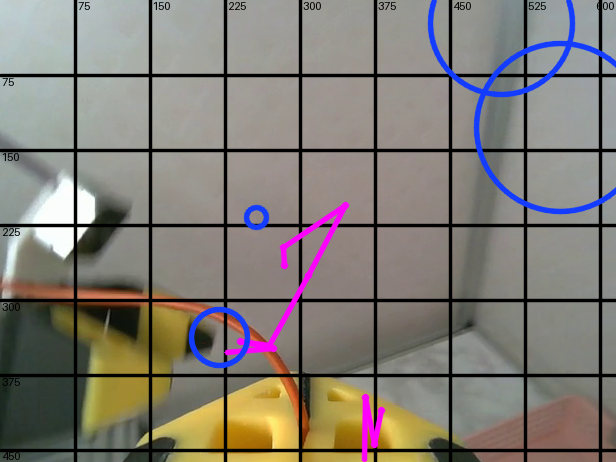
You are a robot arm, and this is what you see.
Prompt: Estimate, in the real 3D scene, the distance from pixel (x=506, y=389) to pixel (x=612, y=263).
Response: Looks like 29.8 centimeters.

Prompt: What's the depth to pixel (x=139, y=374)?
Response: That's 17.7 centimeters.

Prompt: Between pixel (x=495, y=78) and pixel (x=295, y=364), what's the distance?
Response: Around 64.3 centimeters.

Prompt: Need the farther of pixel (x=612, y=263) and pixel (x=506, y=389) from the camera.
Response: Pixel (x=506, y=389) is further away.

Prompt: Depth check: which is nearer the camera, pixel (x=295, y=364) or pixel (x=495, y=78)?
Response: Pixel (x=495, y=78), I think.

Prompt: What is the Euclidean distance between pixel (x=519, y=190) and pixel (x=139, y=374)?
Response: Around 72.7 centimeters.

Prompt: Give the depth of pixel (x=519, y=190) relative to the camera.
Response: 73.0 centimeters, roughly.

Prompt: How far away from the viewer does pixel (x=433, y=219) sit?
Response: Approximately 79.2 centimeters.

